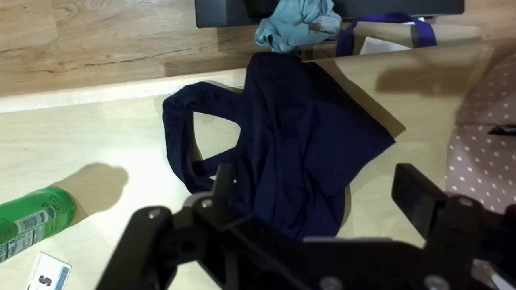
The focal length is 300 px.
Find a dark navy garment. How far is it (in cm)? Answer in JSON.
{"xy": [281, 141], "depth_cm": 34.3}
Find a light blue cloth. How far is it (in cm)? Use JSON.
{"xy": [300, 25], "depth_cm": 61.5}
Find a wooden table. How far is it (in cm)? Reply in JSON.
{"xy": [132, 132], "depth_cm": 42.3}
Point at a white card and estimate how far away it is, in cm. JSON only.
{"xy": [48, 274], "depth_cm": 44.8}
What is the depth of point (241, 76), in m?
0.411
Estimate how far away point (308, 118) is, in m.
0.340
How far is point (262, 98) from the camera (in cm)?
35.8
